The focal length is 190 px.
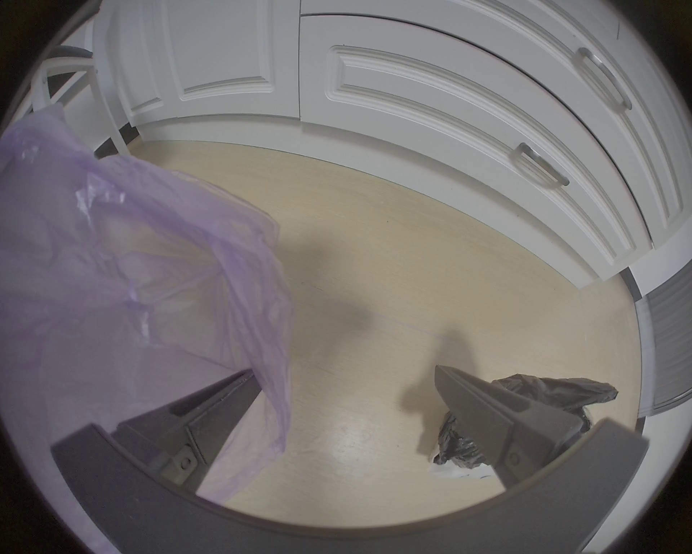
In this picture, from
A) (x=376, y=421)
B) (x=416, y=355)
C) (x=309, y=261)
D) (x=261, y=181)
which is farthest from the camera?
(x=261, y=181)

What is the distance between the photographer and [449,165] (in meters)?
0.250

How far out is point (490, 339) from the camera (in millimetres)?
225

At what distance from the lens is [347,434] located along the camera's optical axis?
0.166 m

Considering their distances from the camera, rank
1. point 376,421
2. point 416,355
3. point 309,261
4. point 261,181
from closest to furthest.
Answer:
point 376,421 < point 416,355 < point 309,261 < point 261,181

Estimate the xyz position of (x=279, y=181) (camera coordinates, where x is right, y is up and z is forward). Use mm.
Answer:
(-122, 176, 312)

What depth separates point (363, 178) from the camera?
0.335m

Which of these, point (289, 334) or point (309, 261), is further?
point (309, 261)

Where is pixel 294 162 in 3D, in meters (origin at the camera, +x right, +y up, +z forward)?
(-0.105, 0.235, 0.341)

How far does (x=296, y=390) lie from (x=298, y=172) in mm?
359

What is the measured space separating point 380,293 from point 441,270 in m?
0.107

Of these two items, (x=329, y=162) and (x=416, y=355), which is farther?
(x=329, y=162)

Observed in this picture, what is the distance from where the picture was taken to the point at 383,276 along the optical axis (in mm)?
251

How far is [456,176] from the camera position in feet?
0.883

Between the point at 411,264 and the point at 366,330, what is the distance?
117 millimetres

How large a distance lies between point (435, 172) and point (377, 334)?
0.285m

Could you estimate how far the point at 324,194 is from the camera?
12.05 inches

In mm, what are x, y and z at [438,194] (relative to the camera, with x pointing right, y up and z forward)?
(179, 158, 319)

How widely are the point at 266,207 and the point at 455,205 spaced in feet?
1.143

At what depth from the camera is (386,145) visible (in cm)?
27.5

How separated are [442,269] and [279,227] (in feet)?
0.835

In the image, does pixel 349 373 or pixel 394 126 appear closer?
pixel 349 373

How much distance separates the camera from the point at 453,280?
0.260 m
